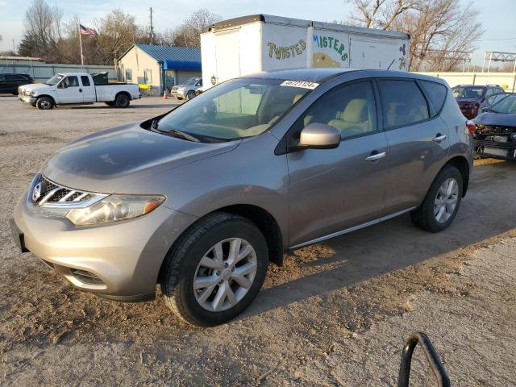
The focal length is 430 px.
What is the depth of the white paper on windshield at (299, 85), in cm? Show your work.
Edges: (282, 82), (317, 86)
True size ≈ 29.3 cm
Apparent size = √((317 − 282)² + (86 − 82)²) = 35 px
Depth = focal length × true size ÷ apparent size = 430 × 29.3 ÷ 35 = 360.0 cm
